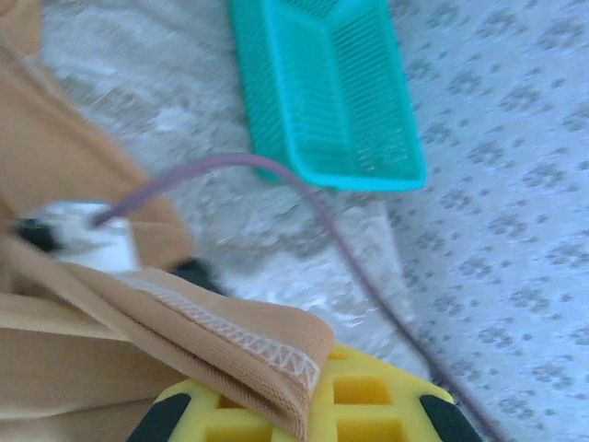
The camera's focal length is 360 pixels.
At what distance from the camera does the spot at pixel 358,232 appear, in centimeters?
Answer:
About 56.0 cm.
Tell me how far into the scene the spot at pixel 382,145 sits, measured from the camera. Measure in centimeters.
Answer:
Approximately 55.8 cm.
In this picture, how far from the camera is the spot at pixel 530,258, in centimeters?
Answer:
I'd estimate 52.8 cm.
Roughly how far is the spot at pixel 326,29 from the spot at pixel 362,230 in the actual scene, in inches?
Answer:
The distance is about 13.6 in.
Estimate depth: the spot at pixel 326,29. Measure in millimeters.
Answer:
Estimated at 607 mm.
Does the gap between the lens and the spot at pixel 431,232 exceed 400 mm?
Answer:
yes
